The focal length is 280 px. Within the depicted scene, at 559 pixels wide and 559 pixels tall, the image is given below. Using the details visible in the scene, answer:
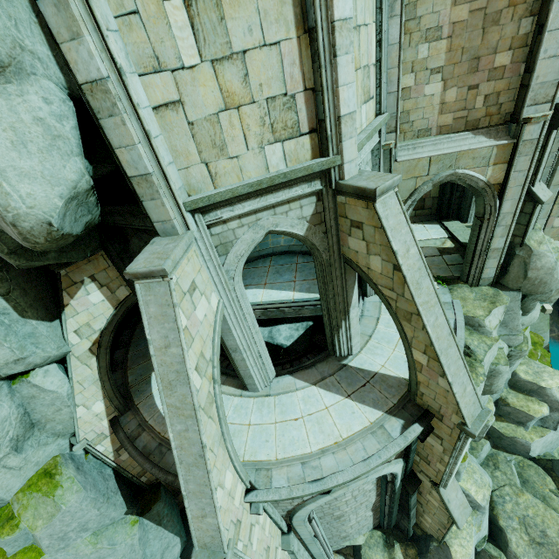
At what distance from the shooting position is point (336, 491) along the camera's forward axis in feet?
28.2

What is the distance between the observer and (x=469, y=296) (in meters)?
11.5

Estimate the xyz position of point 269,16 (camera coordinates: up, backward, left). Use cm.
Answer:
(446, -474, 17)

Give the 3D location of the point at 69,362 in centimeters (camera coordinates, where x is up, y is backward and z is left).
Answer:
(-256, -866, 651)

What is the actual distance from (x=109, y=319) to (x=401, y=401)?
9.61 metres

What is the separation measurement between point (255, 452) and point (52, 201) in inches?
320

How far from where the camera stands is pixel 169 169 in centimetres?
535

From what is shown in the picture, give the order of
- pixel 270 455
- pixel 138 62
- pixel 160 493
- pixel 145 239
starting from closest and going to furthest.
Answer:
pixel 138 62 < pixel 145 239 < pixel 270 455 < pixel 160 493

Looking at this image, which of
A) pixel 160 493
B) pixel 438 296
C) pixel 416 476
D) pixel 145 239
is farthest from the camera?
pixel 160 493

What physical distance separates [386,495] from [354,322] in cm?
834

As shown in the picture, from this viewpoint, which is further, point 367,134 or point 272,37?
point 367,134

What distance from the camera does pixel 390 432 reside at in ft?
26.6

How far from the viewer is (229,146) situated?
565cm

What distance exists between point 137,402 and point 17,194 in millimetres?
9043

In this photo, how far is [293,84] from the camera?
5367mm

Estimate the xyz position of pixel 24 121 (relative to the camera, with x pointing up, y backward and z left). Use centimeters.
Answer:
(227, -402, 367)

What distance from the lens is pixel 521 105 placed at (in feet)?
26.6

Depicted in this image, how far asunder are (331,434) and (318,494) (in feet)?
7.29

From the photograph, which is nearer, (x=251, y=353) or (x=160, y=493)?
(x=251, y=353)

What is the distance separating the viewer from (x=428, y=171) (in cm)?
937

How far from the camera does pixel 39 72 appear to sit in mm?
4047

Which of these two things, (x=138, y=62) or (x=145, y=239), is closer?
(x=138, y=62)

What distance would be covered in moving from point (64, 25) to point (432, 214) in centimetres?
1736
